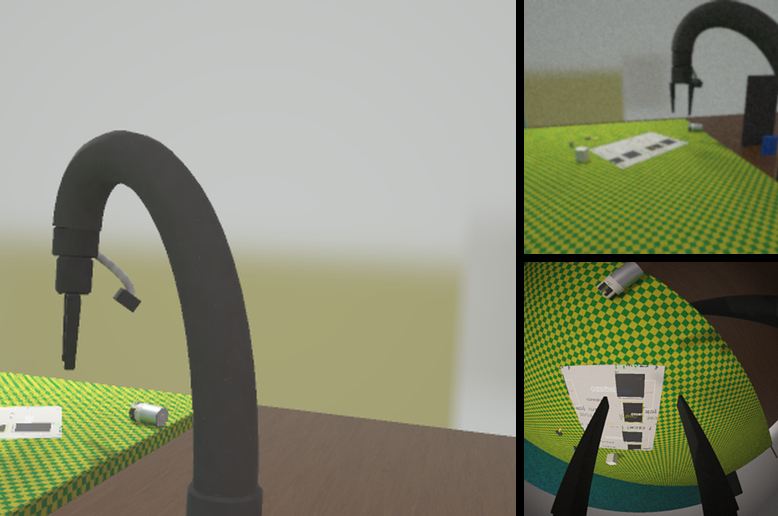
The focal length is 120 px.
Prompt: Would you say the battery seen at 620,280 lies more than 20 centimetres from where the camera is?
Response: no

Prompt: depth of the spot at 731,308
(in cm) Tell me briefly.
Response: The distance from the camera to the spot at 731,308 is 28.9 centimetres.

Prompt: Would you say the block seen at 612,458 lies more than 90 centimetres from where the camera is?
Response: no

